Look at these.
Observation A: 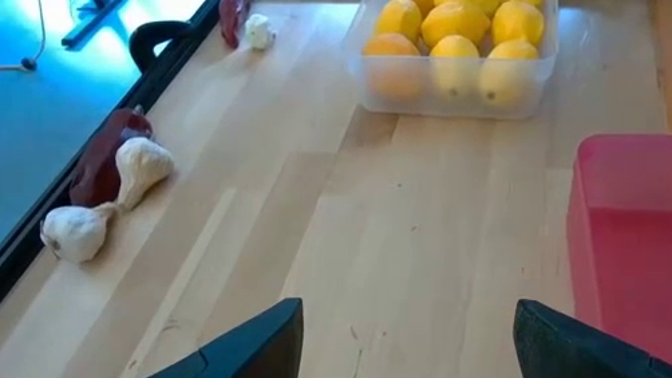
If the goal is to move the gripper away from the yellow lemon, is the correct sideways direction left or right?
left
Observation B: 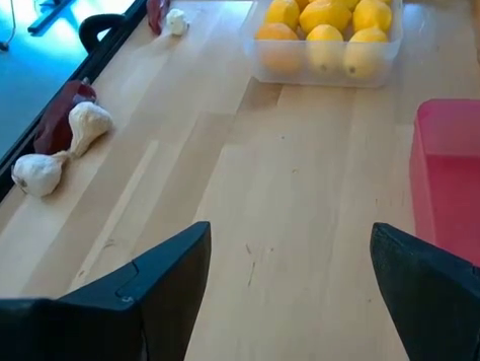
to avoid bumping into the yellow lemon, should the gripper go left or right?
left
